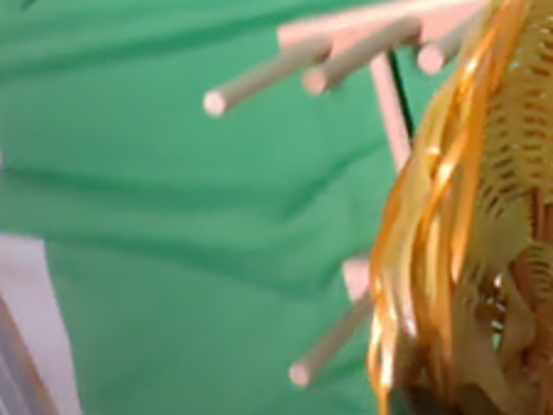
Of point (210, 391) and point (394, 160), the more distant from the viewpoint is point (210, 391).
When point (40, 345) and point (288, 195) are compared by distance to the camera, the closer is point (288, 195).
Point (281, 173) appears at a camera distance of 525 mm.
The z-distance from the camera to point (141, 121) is 551 mm.
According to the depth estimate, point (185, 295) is 577 mm from the camera.
